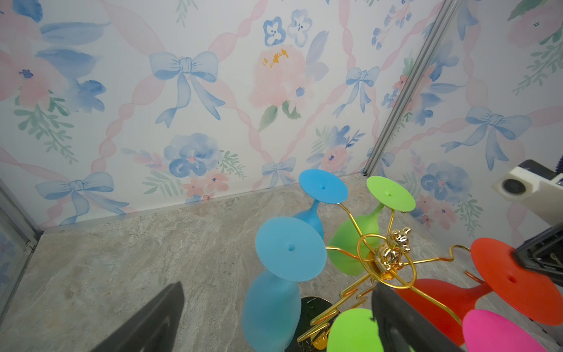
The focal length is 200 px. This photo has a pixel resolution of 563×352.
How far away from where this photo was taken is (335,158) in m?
0.845

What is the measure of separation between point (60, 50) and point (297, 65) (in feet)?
1.633

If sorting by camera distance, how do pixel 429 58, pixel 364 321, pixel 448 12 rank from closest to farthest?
pixel 364 321 → pixel 448 12 → pixel 429 58

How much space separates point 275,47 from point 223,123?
0.232 m

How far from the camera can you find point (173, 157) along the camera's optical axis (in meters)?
0.550

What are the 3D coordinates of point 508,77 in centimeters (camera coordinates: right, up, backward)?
(64.5, 26.6, -55.0)

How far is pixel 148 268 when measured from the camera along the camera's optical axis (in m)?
0.459

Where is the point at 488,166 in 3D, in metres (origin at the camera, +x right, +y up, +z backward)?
(0.649, 0.038, -0.604)

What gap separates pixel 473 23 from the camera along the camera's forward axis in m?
0.599

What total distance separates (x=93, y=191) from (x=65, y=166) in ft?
0.268

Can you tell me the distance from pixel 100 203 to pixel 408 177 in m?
1.068

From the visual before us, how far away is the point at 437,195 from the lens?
735 mm

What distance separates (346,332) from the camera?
152 mm

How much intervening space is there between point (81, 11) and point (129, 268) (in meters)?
0.474

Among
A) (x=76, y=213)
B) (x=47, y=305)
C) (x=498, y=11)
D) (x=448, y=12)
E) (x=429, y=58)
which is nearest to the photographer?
(x=47, y=305)

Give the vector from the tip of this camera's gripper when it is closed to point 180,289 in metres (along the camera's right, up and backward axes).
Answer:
(-0.046, 0.002, 0.002)

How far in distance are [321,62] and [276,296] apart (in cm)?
58.7

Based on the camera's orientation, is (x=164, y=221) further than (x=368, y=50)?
No

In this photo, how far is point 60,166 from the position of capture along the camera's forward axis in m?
0.449

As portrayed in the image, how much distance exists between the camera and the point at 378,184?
1.049 feet

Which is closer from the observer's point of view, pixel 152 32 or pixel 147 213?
pixel 152 32

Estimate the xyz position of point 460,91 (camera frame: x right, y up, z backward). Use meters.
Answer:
(0.599, 0.270, -0.646)

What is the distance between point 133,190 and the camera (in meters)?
0.551

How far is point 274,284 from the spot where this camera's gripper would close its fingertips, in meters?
0.146

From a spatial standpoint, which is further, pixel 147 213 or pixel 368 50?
pixel 368 50

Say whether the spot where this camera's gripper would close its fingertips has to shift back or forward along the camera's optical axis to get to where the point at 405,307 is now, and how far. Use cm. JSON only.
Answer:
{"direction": "back", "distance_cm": 2.0}

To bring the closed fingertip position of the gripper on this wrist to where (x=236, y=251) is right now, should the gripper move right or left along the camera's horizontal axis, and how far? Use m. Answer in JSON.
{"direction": "left", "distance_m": 0.110}
